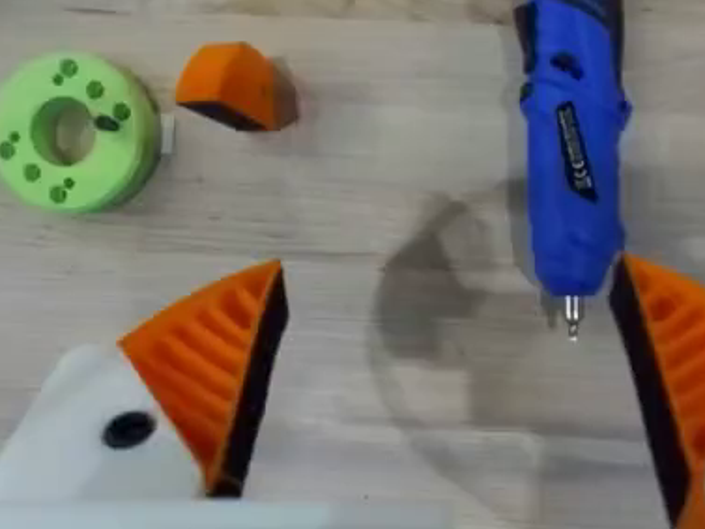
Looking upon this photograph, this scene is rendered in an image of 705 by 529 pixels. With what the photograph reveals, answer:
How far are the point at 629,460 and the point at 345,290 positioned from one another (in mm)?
184

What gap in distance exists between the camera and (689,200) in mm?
353

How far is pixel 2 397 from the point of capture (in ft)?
1.41

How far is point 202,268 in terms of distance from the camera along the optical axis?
15.92 inches

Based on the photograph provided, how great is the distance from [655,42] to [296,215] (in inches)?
8.68

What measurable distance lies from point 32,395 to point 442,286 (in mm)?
247

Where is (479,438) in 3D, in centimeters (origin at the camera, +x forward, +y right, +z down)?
(38.0, 7.2, 9.8)

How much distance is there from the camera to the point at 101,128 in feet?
1.27

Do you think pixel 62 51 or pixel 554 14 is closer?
pixel 554 14

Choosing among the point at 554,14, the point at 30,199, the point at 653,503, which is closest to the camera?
the point at 554,14

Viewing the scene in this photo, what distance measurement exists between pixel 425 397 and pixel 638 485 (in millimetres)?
127

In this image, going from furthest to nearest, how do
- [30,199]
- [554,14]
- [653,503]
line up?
[30,199], [653,503], [554,14]

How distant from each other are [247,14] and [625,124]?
8.57 inches

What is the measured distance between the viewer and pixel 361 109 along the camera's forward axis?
384mm

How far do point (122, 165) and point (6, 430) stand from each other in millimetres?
176

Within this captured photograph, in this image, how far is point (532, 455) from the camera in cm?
37.5

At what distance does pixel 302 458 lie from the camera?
39.9 centimetres

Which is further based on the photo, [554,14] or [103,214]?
[103,214]

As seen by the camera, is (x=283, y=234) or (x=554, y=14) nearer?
(x=554, y=14)

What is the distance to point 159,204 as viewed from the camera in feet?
1.34

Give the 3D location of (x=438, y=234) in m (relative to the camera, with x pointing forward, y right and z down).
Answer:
(0.379, 0.048, -0.017)

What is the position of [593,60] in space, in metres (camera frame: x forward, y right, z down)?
(0.323, 0.118, -0.101)

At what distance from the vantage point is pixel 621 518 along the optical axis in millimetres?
367
